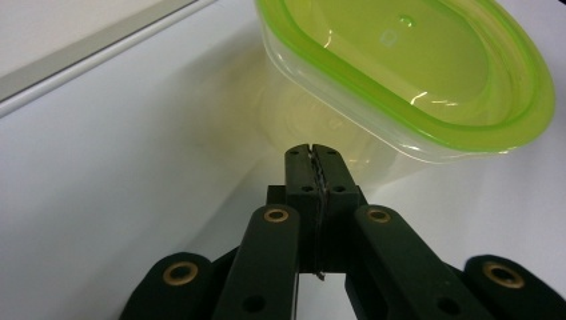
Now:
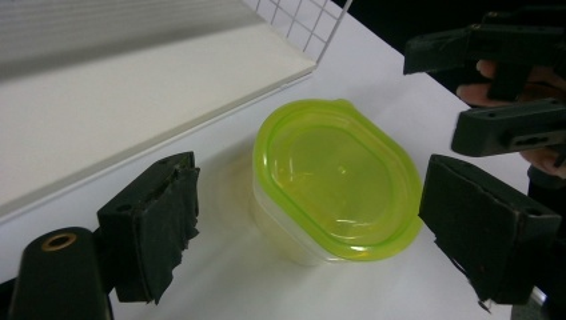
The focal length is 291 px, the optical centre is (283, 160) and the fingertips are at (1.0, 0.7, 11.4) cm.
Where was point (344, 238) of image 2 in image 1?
[448, 121]
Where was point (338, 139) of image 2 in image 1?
out of view
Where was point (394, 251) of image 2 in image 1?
[535, 131]
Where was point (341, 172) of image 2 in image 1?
[406, 25]
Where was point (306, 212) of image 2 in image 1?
[376, 80]
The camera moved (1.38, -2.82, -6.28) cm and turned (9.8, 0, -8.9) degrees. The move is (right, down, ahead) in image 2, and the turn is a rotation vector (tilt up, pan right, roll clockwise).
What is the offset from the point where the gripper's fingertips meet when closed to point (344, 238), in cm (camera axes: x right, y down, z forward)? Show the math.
In image 1: (448, 121)
Lens distortion: small
Without the rotation = (448, 121) rotated by (-9.8, 0, 8.9) degrees = (448, 197)
Shift in x = 448 - 344 = 104 px
Pixels from centre = 448 - 283 = 165 px
Depth = (focal length · move right - pixels from centre · move ahead) / shift = (291 · 1.38 - 165 · (-6.28)) / 104 = (401.58 - (-1036.2)) / 104 = 1437.78 / 104 = 13.8 cm
Right of the camera = (x - centre x) · depth / focal length = (344 - 283) · 13.8 / 291 = 2.9 cm
Down from the camera = (y - centre y) · depth / focal length = (238 - 160) · 13.8 / 291 = 3.7 cm
From the fingertips = (right, down, depth) - fingertips = (2.9, 3.7, 13.8) - (1.0, 0.7, 11.4) = (1.9, 3.0, 2.4) cm
Between the fingers? no
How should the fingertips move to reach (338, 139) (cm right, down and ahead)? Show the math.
In image 1: out of view, so can't triangulate
Depth by eye ≈ 18.5 cm
Right of the camera = (x - centre x) · depth / focal length = (338 - 283) · 18.5 / 291 = 3.5 cm
Down from the camera = (y - centre y) · depth / focal length = (139 - 160) · 18.5 / 291 = -1.3 cm
From the fingertips = (right, down, depth) - fingertips = (3.5, -1.3, 18.5) - (1.0, 0.7, 11.4) = (2.5, -2.0, 7.1) cm
Between the fingers? no
